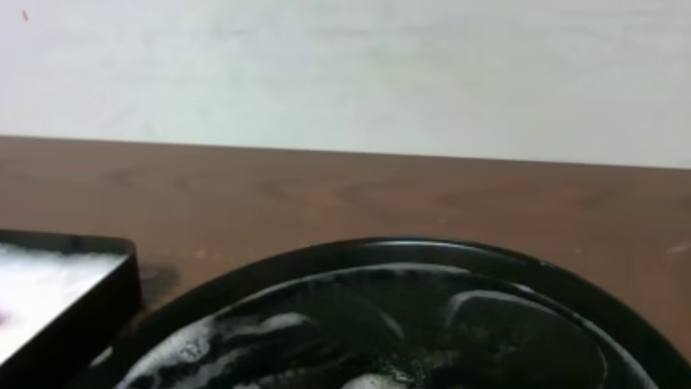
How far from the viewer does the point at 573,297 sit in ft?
1.18

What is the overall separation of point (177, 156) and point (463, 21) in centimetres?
38.3

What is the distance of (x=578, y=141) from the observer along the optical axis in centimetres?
56.2

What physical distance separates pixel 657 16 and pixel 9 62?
79.3 centimetres

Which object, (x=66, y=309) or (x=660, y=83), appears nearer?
(x=66, y=309)

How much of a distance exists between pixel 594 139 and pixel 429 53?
19.4 cm

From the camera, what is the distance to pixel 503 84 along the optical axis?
567 mm

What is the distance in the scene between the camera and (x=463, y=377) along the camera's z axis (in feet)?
1.07

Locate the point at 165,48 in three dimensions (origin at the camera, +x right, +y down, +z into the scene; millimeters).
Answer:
(-210, -172, 701)

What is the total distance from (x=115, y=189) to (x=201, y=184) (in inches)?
3.75

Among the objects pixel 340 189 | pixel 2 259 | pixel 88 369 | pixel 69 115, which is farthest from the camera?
pixel 69 115

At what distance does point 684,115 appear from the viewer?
513mm

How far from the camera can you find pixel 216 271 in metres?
0.47

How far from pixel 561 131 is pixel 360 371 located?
1.167 feet

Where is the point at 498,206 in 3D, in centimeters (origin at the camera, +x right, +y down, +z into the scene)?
(14.7, 1.2, 51.9)

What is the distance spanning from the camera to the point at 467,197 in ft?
1.79

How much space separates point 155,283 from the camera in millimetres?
468

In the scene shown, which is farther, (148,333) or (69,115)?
(69,115)

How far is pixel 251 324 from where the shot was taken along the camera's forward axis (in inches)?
15.51

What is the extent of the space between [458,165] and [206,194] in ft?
0.90

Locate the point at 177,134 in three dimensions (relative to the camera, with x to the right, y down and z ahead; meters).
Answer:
(-0.211, -0.075, 0.748)

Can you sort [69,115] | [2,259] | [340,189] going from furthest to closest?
[69,115], [340,189], [2,259]

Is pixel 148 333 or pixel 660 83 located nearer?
pixel 148 333
